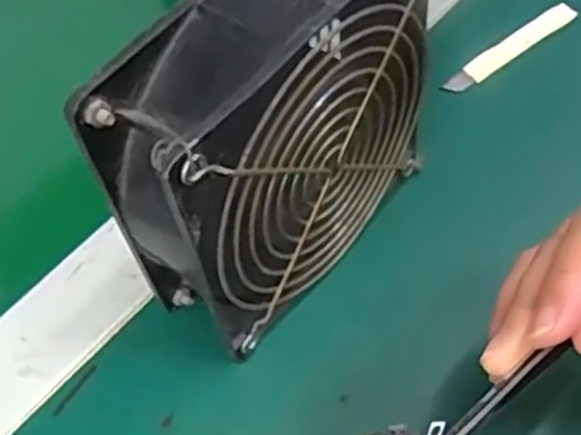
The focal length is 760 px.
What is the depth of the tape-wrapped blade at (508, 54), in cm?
37.0
